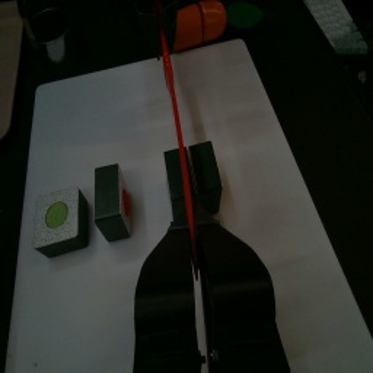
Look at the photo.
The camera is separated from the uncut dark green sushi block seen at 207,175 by 18.0 cm.
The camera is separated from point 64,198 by 19.8 cm.
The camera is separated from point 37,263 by 19.5 cm.
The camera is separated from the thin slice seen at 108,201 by 18.0 cm.
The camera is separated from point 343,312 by 17.5 cm.
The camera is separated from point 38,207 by 19.6 cm.
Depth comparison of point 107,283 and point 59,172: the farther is point 59,172.
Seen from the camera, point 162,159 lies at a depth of 23.0 cm.
